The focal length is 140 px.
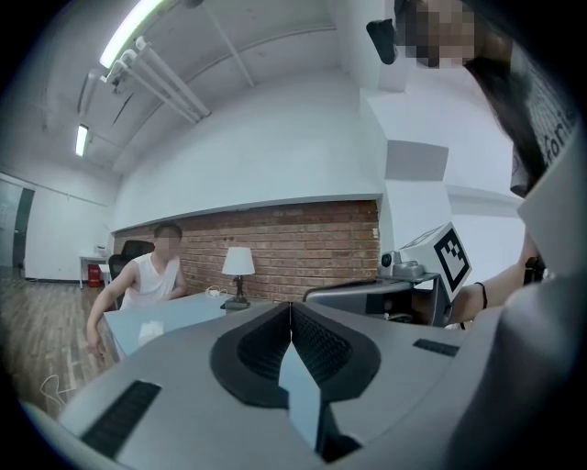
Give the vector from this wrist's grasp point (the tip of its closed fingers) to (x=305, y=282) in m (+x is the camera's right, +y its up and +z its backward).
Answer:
(0.087, -0.256, -0.767)

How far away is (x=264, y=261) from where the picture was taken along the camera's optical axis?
96.5cm

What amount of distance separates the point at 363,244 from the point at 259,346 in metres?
0.896

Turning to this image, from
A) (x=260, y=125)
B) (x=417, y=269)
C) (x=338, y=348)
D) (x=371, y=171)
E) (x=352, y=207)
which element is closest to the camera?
(x=338, y=348)

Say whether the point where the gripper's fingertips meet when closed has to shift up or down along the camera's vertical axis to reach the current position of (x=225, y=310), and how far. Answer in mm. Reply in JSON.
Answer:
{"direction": "down", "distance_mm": 366}

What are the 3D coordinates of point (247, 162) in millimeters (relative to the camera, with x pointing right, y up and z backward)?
(-338, 553, -970)

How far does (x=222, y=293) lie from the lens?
3.290 ft

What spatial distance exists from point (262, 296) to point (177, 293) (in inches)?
25.69

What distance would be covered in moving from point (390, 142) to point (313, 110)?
74.7cm

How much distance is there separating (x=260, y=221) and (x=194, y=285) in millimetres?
884

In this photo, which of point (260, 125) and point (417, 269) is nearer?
point (417, 269)

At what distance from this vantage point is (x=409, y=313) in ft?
0.351

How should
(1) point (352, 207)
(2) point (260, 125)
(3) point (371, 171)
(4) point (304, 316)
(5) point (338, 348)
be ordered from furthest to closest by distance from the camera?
(2) point (260, 125), (1) point (352, 207), (3) point (371, 171), (4) point (304, 316), (5) point (338, 348)

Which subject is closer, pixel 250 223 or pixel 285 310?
pixel 285 310

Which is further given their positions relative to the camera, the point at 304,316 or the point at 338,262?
the point at 338,262

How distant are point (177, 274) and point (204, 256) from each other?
28.2 centimetres

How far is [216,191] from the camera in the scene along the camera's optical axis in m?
1.005

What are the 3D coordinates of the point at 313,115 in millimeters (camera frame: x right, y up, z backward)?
(174, 957, -900)

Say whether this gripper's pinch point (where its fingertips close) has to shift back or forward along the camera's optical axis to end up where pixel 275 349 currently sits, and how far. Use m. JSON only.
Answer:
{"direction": "back", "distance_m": 0.029}

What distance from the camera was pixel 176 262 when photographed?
90.1cm

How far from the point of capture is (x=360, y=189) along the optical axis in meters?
0.744

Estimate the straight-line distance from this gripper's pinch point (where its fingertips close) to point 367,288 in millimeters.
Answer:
66

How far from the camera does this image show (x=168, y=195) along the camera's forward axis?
1209 mm

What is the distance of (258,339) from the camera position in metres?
0.066

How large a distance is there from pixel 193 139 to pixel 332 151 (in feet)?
5.302

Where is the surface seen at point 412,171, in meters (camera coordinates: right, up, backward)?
(0.670, 0.354, -0.586)

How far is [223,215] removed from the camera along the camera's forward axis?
1.114 meters
